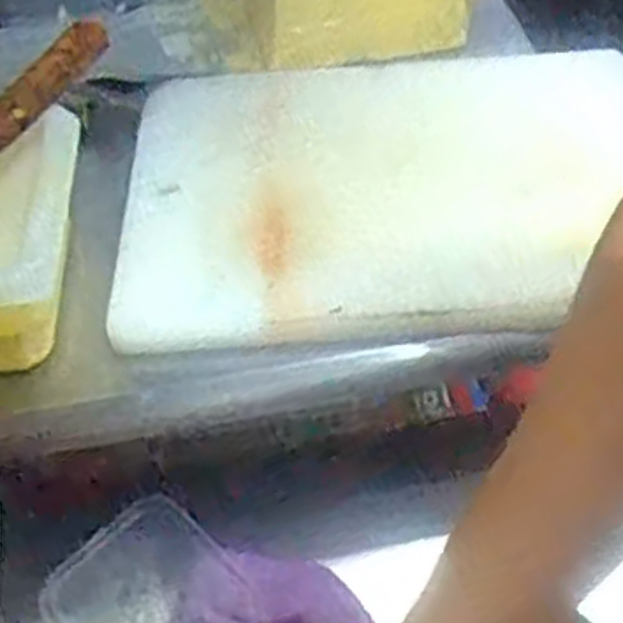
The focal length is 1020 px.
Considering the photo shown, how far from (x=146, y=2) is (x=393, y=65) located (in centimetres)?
23.4

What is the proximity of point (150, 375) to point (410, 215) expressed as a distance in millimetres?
251

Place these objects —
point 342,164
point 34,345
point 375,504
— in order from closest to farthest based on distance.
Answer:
1. point 34,345
2. point 375,504
3. point 342,164

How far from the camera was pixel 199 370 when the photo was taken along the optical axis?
2.129ft

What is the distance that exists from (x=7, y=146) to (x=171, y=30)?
0.905 feet

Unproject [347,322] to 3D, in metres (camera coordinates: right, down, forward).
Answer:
(0.023, 0.007, 0.647)

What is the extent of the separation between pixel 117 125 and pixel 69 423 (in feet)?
0.909

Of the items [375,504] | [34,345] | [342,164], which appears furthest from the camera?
[342,164]

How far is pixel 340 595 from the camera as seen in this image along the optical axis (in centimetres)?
63.9

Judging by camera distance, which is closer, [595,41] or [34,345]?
[34,345]

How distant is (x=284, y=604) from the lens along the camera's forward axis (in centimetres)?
63.5

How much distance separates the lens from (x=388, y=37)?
2.799 ft

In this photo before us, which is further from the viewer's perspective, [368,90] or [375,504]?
[368,90]

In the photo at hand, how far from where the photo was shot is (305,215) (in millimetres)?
759

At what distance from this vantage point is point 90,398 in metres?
0.632

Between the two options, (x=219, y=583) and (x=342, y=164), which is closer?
(x=219, y=583)

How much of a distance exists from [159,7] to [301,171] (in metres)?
0.225

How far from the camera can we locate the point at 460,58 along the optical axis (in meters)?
0.866

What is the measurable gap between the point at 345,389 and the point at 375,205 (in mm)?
181

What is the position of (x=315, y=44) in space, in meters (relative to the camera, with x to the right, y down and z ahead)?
(0.004, -0.223, 0.850)

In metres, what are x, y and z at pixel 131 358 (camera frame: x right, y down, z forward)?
(-0.115, 0.030, 0.658)

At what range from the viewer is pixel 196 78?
85.6 centimetres

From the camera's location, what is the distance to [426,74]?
0.857 m
